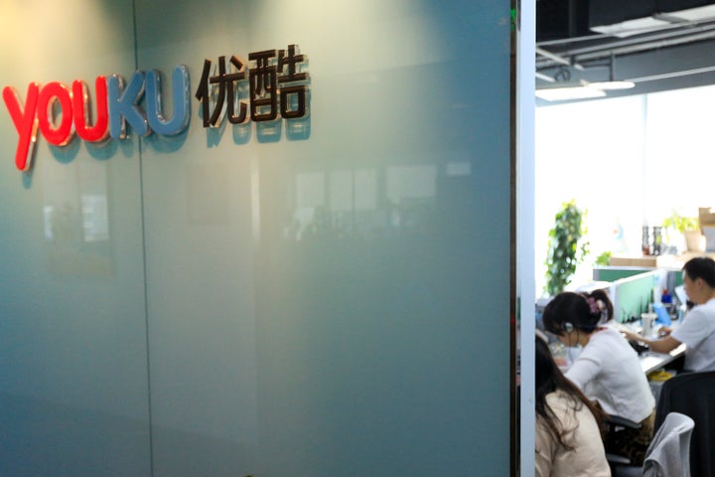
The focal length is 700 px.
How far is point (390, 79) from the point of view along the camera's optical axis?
2.16 metres

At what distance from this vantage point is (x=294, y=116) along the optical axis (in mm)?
2320

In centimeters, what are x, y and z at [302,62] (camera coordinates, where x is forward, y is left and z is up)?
(230, 18, 58)

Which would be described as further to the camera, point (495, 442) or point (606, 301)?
point (606, 301)

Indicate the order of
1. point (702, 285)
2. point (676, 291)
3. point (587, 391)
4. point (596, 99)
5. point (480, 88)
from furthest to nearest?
point (596, 99) > point (676, 291) > point (702, 285) > point (587, 391) > point (480, 88)

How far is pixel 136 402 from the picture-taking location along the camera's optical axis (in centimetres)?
288

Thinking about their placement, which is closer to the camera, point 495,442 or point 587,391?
point 495,442

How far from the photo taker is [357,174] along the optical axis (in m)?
2.24

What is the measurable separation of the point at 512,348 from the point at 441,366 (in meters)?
0.24

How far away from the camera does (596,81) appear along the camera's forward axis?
25.2 feet

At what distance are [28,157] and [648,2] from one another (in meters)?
5.48

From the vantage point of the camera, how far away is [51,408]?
318 centimetres

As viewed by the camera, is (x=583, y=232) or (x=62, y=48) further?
(x=583, y=232)

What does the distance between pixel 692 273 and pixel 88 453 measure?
3607 mm

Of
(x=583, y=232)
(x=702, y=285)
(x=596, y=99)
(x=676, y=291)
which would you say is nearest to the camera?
(x=702, y=285)

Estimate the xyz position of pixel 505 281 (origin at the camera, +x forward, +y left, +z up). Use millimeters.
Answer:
(2002, -423, -123)

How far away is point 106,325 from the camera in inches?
116

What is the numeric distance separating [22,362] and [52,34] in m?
1.49

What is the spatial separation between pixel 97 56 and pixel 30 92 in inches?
15.8

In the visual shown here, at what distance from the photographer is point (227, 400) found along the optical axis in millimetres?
2623

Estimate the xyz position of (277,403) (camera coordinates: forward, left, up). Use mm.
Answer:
(2490, 283, -586)

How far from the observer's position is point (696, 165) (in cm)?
766

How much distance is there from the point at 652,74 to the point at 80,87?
21.4ft
